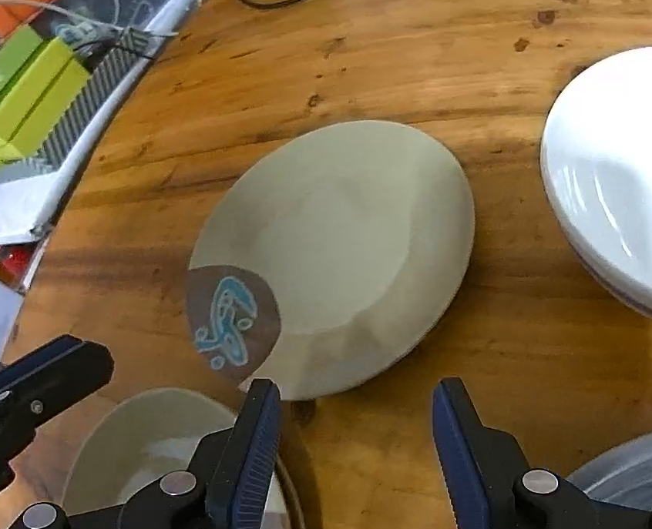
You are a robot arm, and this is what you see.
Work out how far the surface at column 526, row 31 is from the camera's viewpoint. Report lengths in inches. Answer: The surface at column 526, row 31 sits about 10.1 inches away.
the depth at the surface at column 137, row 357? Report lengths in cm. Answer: Close to 26.8 centimetres.
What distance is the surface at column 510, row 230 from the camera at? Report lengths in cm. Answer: The camera is 19.8 centimetres from the surface at column 510, row 230.
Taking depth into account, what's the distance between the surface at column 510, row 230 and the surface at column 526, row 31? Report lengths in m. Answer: Somewhere around 0.154 metres.
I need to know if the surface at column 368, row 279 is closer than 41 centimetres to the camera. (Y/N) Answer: Y
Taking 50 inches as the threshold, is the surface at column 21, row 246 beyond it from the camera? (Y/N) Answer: N
